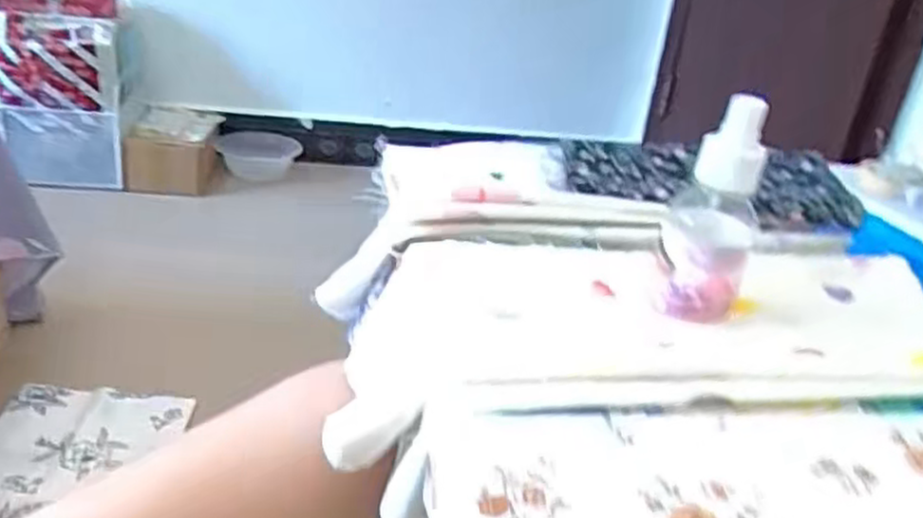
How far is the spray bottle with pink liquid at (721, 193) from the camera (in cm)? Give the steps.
Edges: (747, 94), (681, 320)
Real size ≈ 12.2 cm
Size in pixels = √((747 − 681)² + (320 − 94)²) = 235 px
Focal length ≈ 760 px
Distance from the camera = focal length × real size / size in pixels = 760 × 12.2 / 235 = 39.5 cm
